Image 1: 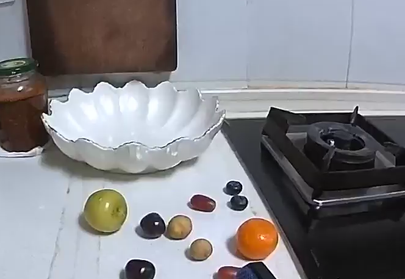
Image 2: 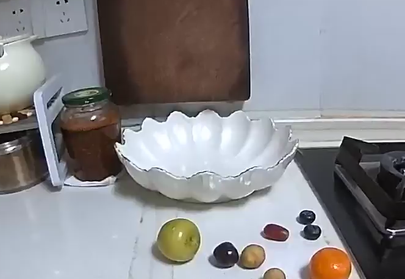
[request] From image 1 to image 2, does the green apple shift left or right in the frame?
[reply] right
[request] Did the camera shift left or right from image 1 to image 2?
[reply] left
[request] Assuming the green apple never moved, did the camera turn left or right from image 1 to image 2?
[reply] left
